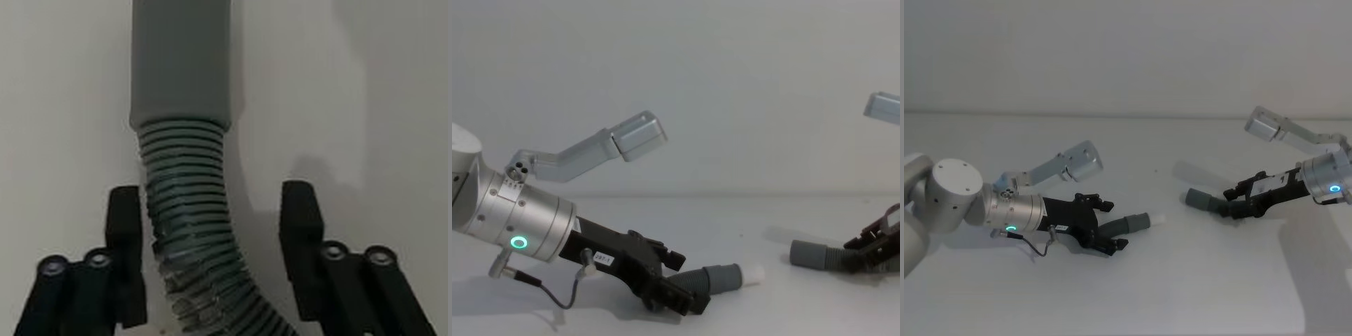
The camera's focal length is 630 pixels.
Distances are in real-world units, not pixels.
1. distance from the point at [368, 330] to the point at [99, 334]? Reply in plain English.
Approximately 0.060m.
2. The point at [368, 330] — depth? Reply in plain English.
Depth: 0.140m.
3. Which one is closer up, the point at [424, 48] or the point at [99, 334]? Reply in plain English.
It's the point at [99, 334].
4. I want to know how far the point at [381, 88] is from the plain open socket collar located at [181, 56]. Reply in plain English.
Just about 0.061m.
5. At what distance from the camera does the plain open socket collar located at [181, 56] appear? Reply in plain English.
The plain open socket collar located at [181, 56] sits about 0.173m away.
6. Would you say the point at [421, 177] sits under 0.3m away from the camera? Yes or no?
Yes.
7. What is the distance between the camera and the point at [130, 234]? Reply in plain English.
The point at [130, 234] sits about 0.160m away.
